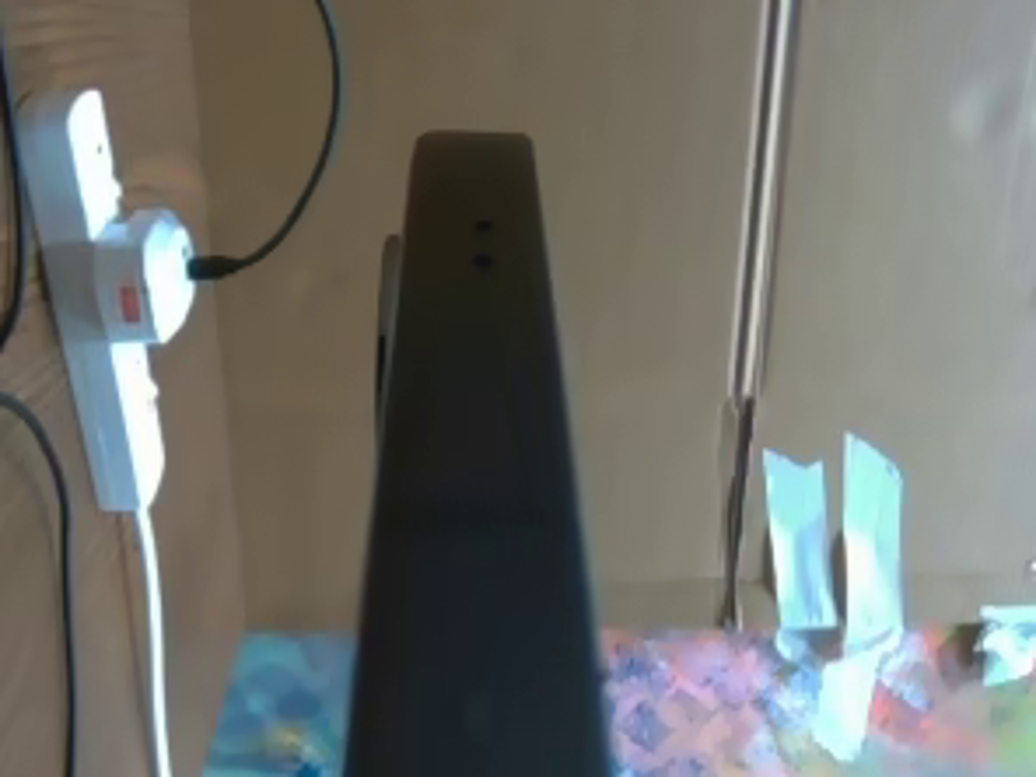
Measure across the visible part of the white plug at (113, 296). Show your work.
Real span ≈ 6.0 cm
Edge pixels: (57, 310), (186, 280)
Apparent span = √((186 − 57)² + (310 − 280)²) = 132 px
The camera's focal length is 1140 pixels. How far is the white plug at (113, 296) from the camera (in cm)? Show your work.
Distance = focal length × real span / apparent span = 1140 × 6.0 / 132 = 51.8 cm
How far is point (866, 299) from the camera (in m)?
0.945
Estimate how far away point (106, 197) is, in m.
0.521
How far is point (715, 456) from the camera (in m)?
1.003
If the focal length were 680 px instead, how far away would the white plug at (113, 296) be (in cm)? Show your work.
Distance = focal length × real span / apparent span = 680 × 6.0 / 132 = 30.9 cm
